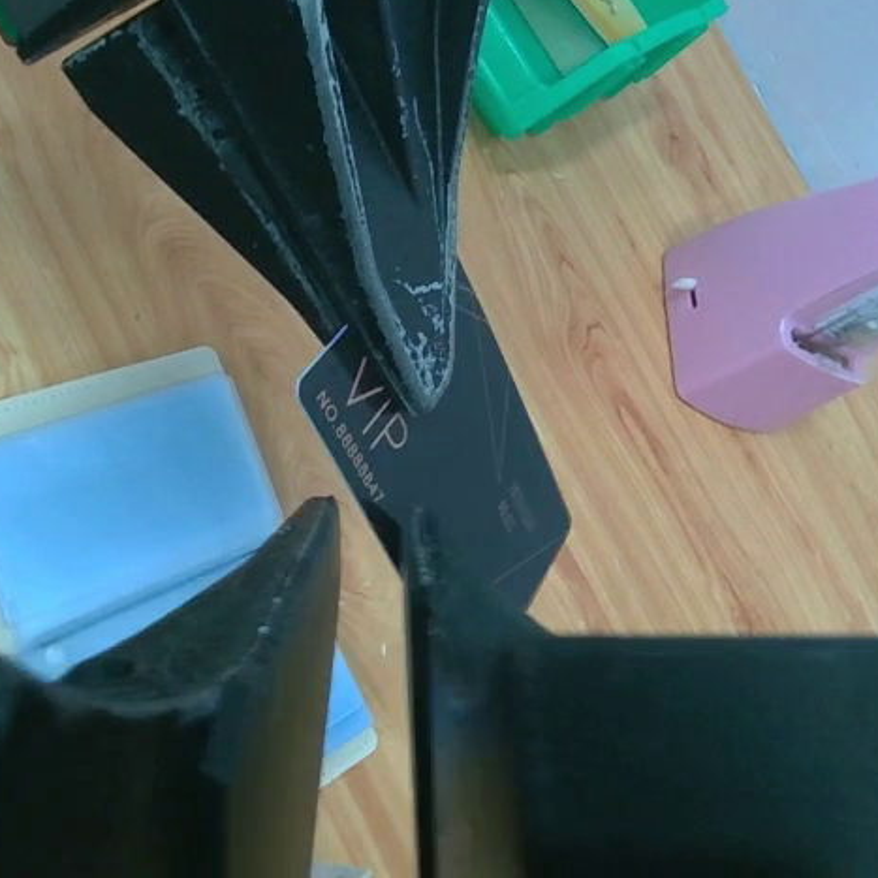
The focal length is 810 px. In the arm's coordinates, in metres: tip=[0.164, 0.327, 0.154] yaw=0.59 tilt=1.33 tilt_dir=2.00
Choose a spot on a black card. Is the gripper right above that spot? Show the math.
Black card: at (450, 459)
Where the gripper would land: (367, 519)
Gap right in the image ≈ 0.015 m
Gap up in the image ≈ 0.014 m
Image right, in the arm's axes = (cos(yaw), sin(yaw)) = (cos(0.59), sin(0.59)) = (0.831, 0.556)
Image up, in the arm's axes = (-sin(yaw), cos(yaw)) = (-0.556, 0.831)
Move = gap right · image right + gap up · image up = 0.015 · (0.831, 0.556) + 0.014 · (-0.556, 0.831) = (0.005, 0.020) m
New position = tip + move = (0.164, 0.327) + (0.005, 0.020) = (0.169, 0.347) m
Length of the move = √(0.005² + 0.020²) = 0.021 m
Lined up (within 0.02 m)? 0.021 ≥ 0.02, so no
